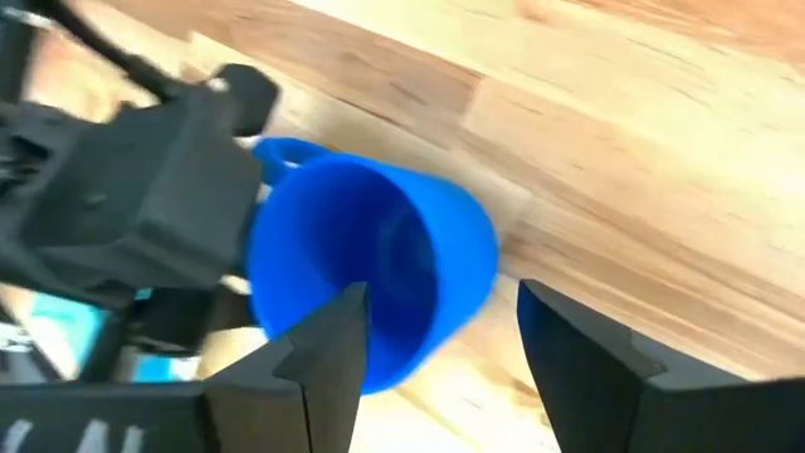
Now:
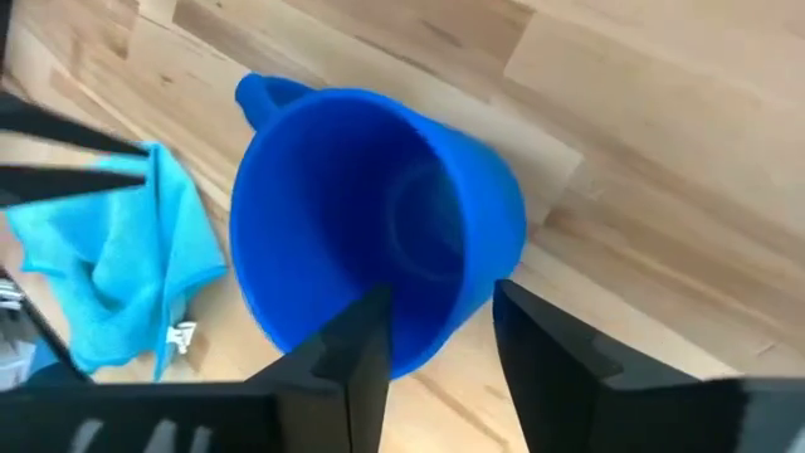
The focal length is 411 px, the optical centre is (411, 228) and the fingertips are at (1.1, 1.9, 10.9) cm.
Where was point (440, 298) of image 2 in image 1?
[420, 317]
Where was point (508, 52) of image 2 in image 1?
[464, 108]
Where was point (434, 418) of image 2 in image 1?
[416, 427]
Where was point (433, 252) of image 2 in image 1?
[413, 279]
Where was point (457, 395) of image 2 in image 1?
[437, 407]
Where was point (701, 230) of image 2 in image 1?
[629, 253]
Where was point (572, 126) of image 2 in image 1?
[521, 168]
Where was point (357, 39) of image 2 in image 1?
[341, 101]
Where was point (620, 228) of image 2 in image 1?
[563, 252]
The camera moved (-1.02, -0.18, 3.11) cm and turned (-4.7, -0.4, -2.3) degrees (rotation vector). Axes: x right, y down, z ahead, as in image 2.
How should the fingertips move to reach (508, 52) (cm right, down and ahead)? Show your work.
Match in image 1: (464, 108)
Lens distortion: small
Without the rotation = (464, 108) rotated by (4.7, 0.4, 2.3) degrees = (474, 73)
Disparity in x = 474 - 508 = -34 px
Pixels from centre = 474 - 411 = 63 px
Depth = (focal length * move right - pixels from centre * move ahead) / disparity = (411 * (-1.02) - 63 * 3.11) / (-34) = (-419.22 - 195.93) / (-34) = -615.15 / (-34) = 18.1 cm
Right of the camera = (x - centre x) * depth / focal length = (508 - 411) * 18.1 / 411 = 4.3 cm
Down from the camera = (y - centre y) * depth / focal length = (52 - 228) * 18.1 / 411 = -7.8 cm
Offset = (right, down, depth) - fingertips = (4.3, -7.8, 18.1) - (1.1, 1.9, 10.9) = (3.2, -9.7, 7.2) cm
Is that point where the fingertips would close? no
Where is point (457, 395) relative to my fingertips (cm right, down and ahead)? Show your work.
Match in image 1: (437, 407)
Lens distortion: small
Without the rotation = (437, 407) rotated by (4.7, 0.4, 2.3) degrees = (433, 369)
Disparity in y = 369 - 395 = -26 px
Pixels from centre = 369 - 228 = 141 px
Depth = (focal length * move down - pixels from centre * move ahead) / disparity = (411 * (-0.18) - 141 * 3.11) / (-26) = (-73.98 - 438.51) / (-26) = -512.49 / (-26) = 19.7 cm
Right of the camera = (x - centre x) * depth / focal length = (457 - 411) * 19.7 / 411 = 2.2 cm
Down from the camera = (y - centre y) * depth / focal length = (395 - 228) * 19.7 / 411 = 8.0 cm
Offset = (right, down, depth) - fingertips = (2.2, 8.0, 19.7) - (1.1, 1.9, 10.9) = (1.1, 6.1, 8.8) cm
Is that point where the fingertips would close? no
